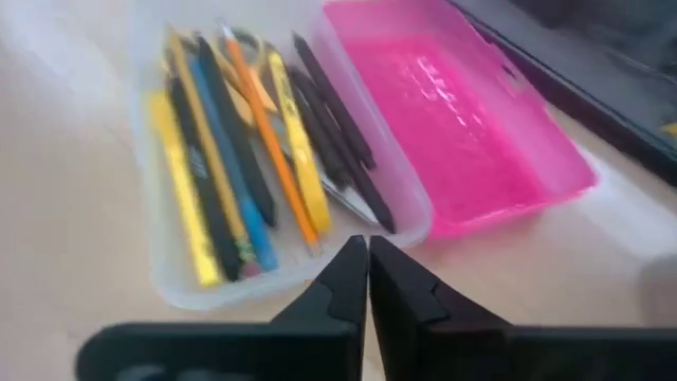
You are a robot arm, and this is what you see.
Q1. If you cropped rows off the bottom of the photo one at a time, which of the dark pen near 355,141 or the blue pen near 252,218 would disappear first?
1: the dark pen
2: the blue pen
A1. 2

Q2. Cropping slivers off the image's lower edge, which object is lost sooner, the blue pen near 252,218 or the dark pen near 355,141?
1: the dark pen
2: the blue pen
A2. 2

Q3. To bring the dark pen near 355,141 horizontally closer to the blue pen near 252,218, is moving it rightward in the image the wrong way?
1: yes
2: no
A3. 1

Q4. When pixel columns are numbered from the left, which object has the smaller column index, the blue pen near 252,218 or the dark pen near 355,141?
1: the blue pen
2: the dark pen
A4. 1

